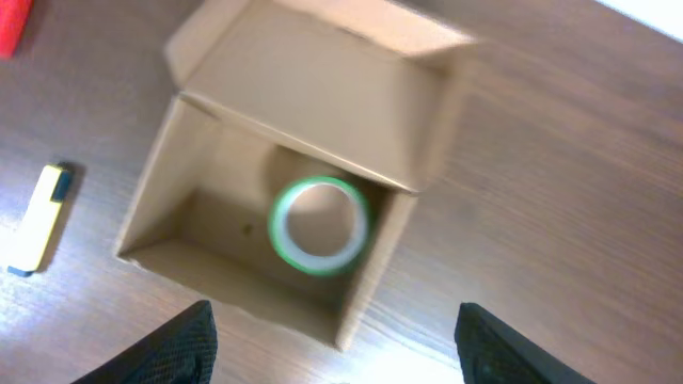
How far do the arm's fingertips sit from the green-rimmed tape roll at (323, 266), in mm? 246 millimeters
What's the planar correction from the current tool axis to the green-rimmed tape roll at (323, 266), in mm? left: 16 millimeters and down: 136 millimeters
